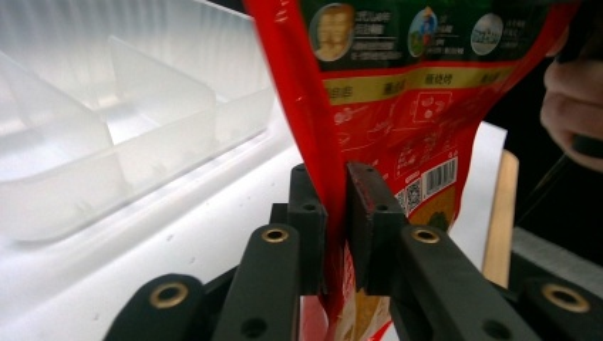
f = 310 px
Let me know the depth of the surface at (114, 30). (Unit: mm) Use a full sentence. The range from the camera to the surface at (114, 30) is 274 mm.
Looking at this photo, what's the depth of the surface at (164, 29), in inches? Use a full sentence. In this image, the depth of the surface at (164, 29) is roughly 12.4 in.
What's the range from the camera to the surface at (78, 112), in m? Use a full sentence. The surface at (78, 112) sits 0.175 m from the camera.
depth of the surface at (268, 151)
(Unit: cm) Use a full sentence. Seen from the camera, the surface at (268, 151) lies at a depth of 28.4 cm.
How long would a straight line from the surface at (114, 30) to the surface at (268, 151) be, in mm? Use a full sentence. The actual distance between the surface at (114, 30) and the surface at (268, 151) is close to 174 mm.
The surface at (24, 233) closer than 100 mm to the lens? no
